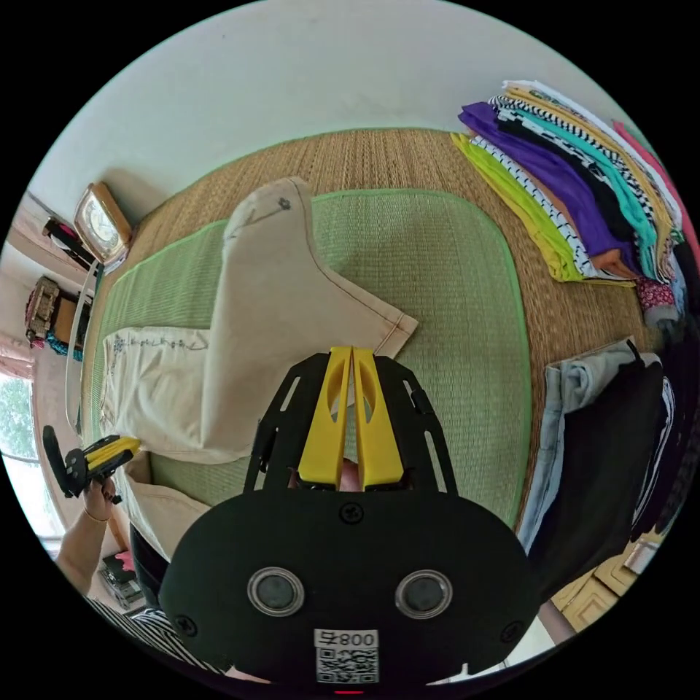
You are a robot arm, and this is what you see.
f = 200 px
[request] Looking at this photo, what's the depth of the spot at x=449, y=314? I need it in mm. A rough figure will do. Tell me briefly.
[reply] The spot at x=449, y=314 sits about 200 millimetres away.
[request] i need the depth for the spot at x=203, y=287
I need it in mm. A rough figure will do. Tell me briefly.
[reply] I'd say 260 millimetres.
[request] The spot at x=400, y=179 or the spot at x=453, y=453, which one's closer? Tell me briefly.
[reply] The spot at x=453, y=453, I think.
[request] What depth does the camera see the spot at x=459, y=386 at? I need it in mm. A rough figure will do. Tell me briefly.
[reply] Somewhere near 187 millimetres.
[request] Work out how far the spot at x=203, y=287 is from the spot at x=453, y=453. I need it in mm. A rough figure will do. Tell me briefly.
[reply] That's roughly 402 millimetres.
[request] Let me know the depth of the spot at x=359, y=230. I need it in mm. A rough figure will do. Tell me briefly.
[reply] Its depth is about 233 millimetres.
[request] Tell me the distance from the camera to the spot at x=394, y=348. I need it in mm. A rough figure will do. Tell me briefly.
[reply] Roughly 202 millimetres.
